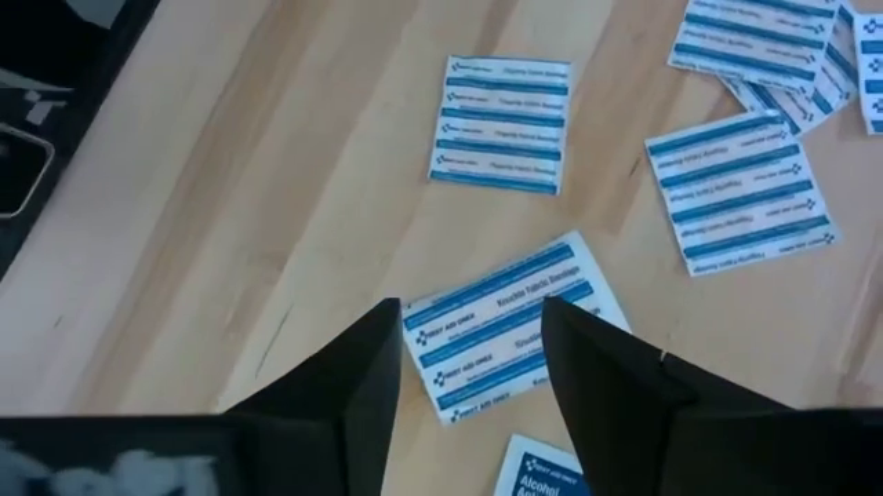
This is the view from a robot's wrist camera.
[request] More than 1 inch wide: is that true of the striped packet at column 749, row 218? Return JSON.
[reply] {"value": true}
